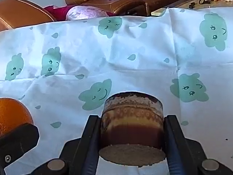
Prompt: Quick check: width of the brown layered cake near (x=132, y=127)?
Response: roughly 3.1cm

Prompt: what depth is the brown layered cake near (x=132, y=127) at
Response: roughly 10.2cm

